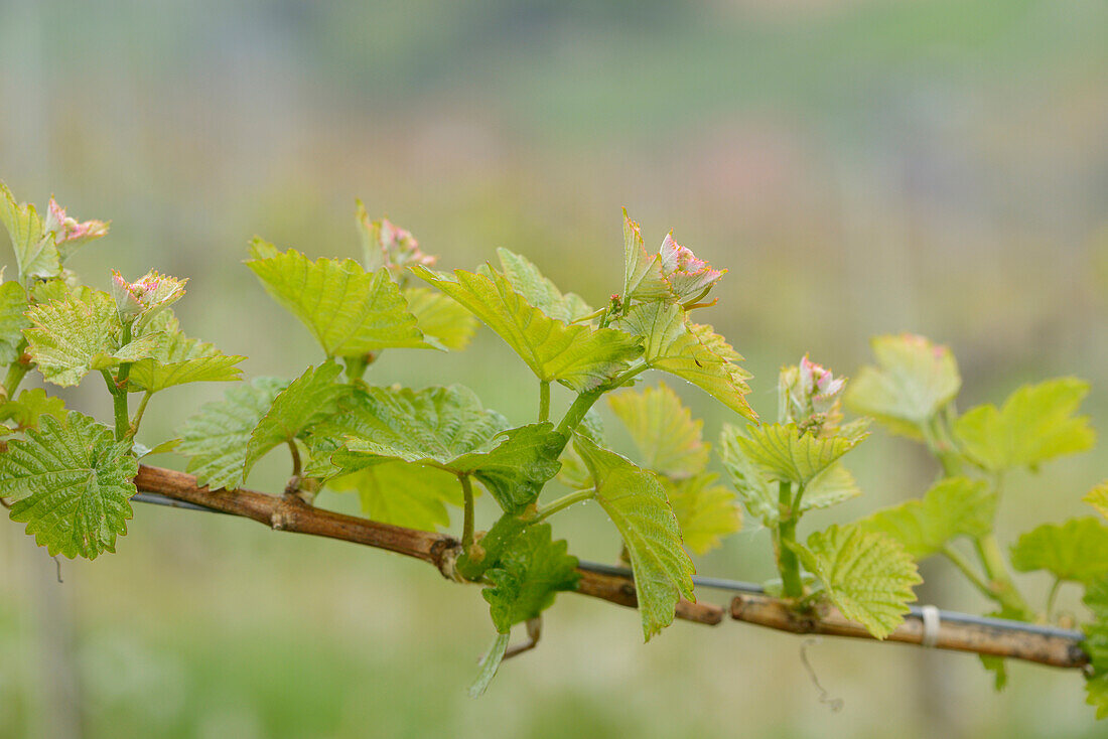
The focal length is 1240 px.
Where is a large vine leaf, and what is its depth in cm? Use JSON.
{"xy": [540, 331], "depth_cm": 36.2}
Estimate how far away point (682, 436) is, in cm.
47.0
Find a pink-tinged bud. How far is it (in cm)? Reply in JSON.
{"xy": [686, 271], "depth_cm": 36.3}
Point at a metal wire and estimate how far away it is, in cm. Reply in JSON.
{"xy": [722, 586], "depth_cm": 46.9}
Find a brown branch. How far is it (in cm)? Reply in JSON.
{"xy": [915, 634], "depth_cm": 46.0}
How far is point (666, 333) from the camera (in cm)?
36.4
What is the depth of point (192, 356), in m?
0.387
